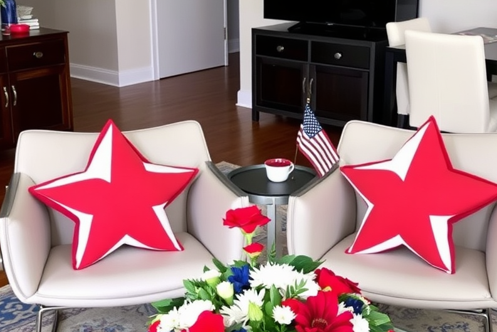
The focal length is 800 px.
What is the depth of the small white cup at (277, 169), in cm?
289.3
